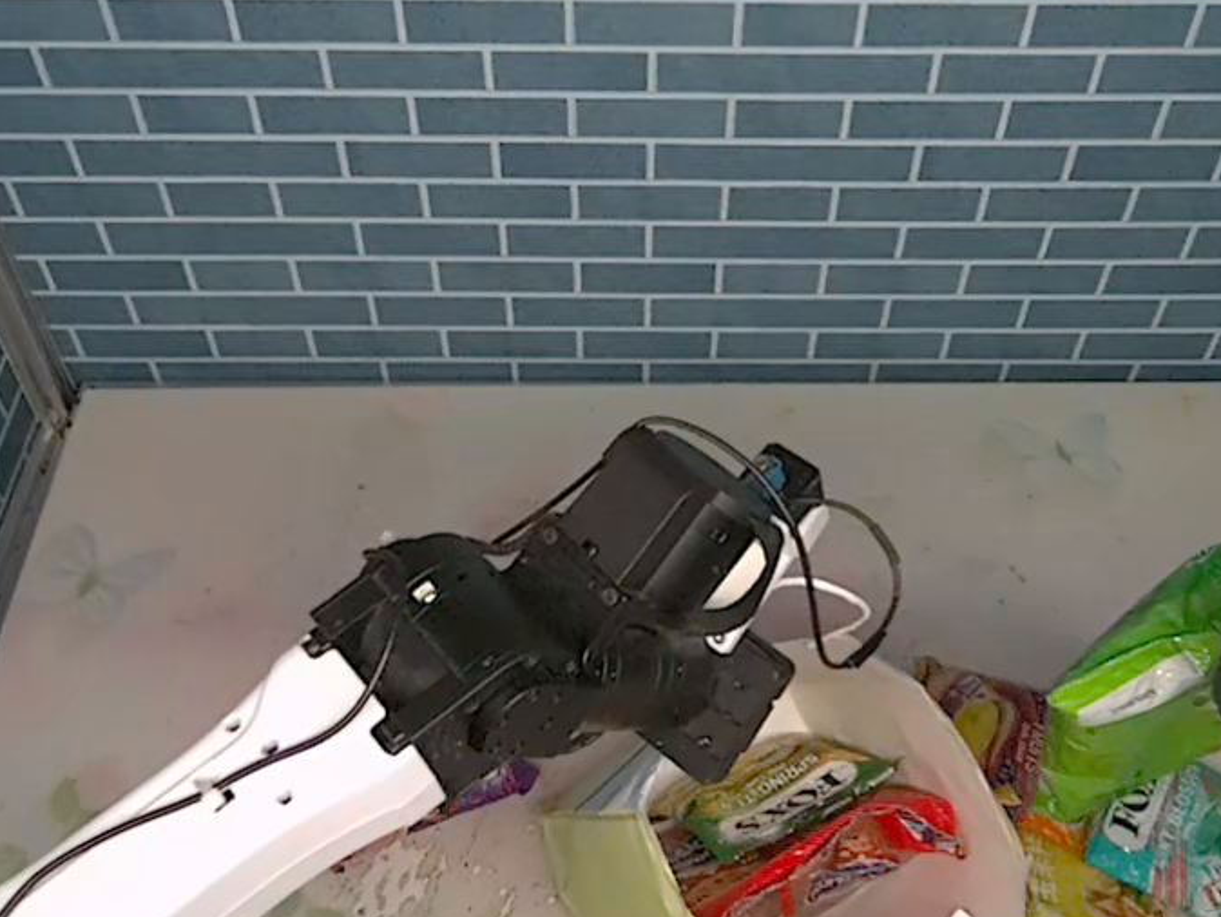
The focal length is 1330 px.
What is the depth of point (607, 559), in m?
0.50
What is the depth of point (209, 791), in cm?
43.5
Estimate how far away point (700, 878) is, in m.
0.81
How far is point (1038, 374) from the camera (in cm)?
126.6
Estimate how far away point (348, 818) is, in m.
0.45
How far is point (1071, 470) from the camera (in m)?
1.19
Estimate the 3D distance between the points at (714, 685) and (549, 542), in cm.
13.3
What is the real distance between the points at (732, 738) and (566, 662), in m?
0.15
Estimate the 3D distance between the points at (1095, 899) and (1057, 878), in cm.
2.9
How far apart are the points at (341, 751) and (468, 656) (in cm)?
5.1
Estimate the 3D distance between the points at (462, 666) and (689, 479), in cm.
10.8
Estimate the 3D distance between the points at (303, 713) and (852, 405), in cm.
87.1
